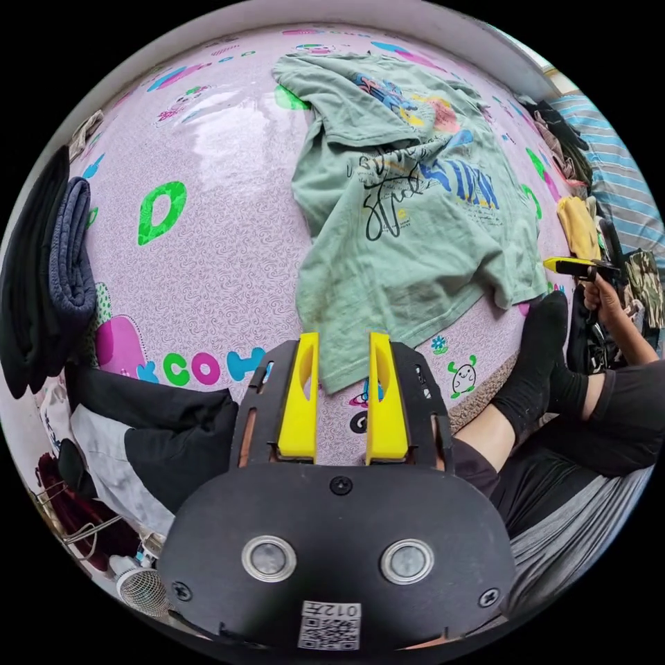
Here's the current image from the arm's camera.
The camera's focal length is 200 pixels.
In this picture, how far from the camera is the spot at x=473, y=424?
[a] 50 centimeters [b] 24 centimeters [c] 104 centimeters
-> b
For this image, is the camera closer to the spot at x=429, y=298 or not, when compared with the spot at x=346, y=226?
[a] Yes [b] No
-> b
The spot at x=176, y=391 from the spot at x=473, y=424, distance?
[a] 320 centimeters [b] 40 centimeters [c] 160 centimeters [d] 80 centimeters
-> b
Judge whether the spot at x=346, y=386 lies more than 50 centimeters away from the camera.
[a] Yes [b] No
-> b
